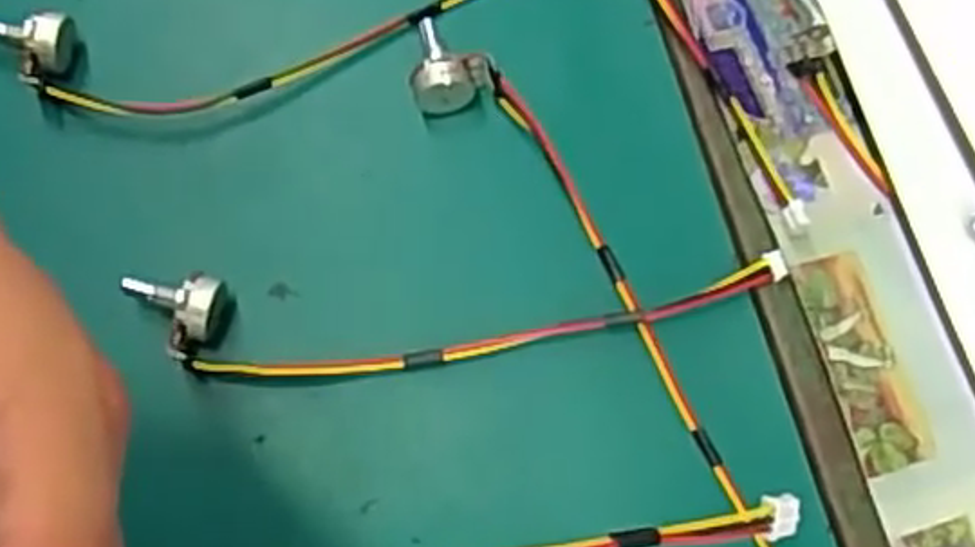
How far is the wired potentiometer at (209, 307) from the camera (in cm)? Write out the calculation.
Endpoints: (127, 294), (788, 269)
Real size ≈ 16.5 cm
Size in pixels = √((788 - 127)² + (294 - 269)²) = 661 px
Focal length ≈ 1230 px
Depth = focal length · real size / size in pixels = 1230 · 16.5 / 661 = 30.7 cm
